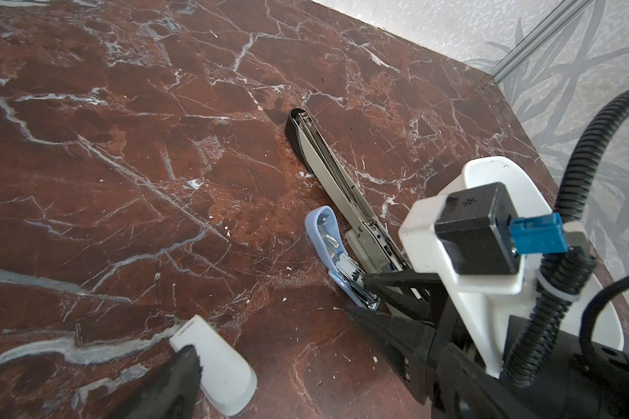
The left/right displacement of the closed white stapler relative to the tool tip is 0.058 m to the left.
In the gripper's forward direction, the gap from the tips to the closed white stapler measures 0.039 m.
